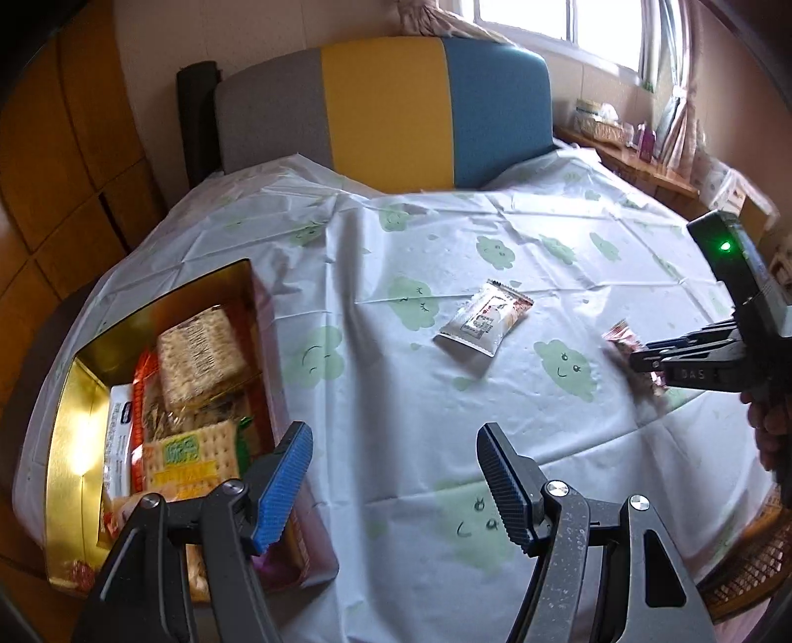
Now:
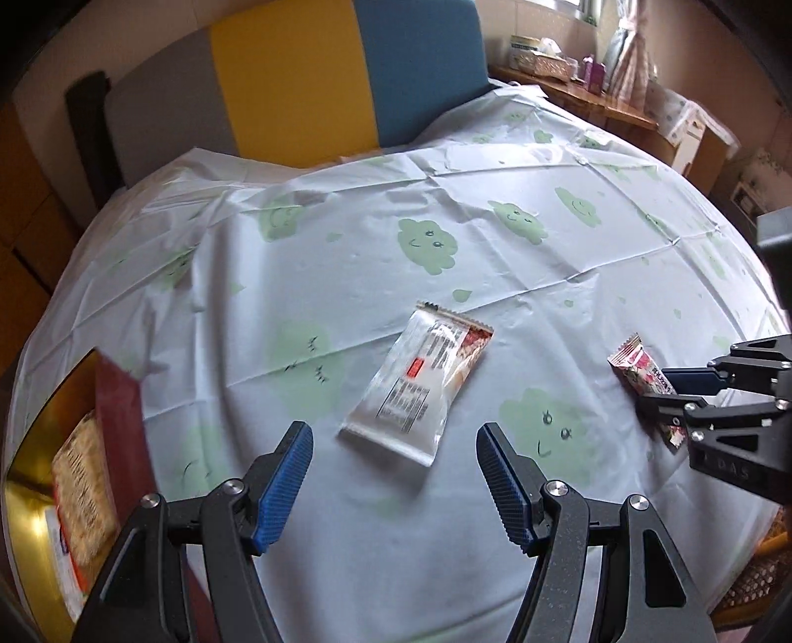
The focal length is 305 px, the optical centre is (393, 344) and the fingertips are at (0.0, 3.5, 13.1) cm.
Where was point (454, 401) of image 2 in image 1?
[505, 335]
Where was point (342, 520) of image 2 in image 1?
[431, 388]
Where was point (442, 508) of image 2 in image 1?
[495, 390]
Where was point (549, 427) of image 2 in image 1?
[565, 362]
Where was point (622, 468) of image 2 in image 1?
[616, 399]
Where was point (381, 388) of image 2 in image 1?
[464, 316]
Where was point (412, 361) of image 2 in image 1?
[484, 306]
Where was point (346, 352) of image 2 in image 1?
[441, 298]
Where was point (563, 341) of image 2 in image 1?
[579, 319]
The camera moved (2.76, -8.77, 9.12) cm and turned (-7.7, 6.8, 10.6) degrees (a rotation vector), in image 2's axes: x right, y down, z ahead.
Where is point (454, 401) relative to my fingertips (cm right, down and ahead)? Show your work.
Same point in image 1: (505, 335)
Lens distortion: small
Corrected for the turn = (505, 335) rotated by (7.7, -6.8, -10.6) degrees = (460, 278)
Shift in y = 278 − 401 = -123 px
Pixels from centre = 278 − 344 = -66 px
Depth = (focal length × move down − pixels from centre × move ahead) ÷ shift = (305 × (-8.77) − (-66) × 9.12) ÷ (-123) = (-2674.85 − (-601.92)) ÷ (-123) = -2072.93 ÷ (-123) = 16.9 cm
Right of the camera ≈ 3.5 cm
Down from the camera ≈ 3.2 cm
Offset = (right, down, depth) − fingertips = (3.5, 3.2, 16.9) − (0.0, 3.5, 13.1) = (3.5, -0.3, 3.8) cm
Would closing now pinch that exact spot? no
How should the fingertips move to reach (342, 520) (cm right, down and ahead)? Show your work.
Same point in image 1: (431, 388)
Lens distortion: too large to triangulate
Depth ≈ 13.0 cm
Right of the camera ≈ -2.5 cm
Down from the camera ≈ 8.6 cm
Offset = (right, down, depth) − fingertips = (-2.5, 8.6, 13.0) − (0.0, 3.5, 13.1) = (-2.5, 5.1, -0.1) cm
Would closing now pinch that exact spot? no
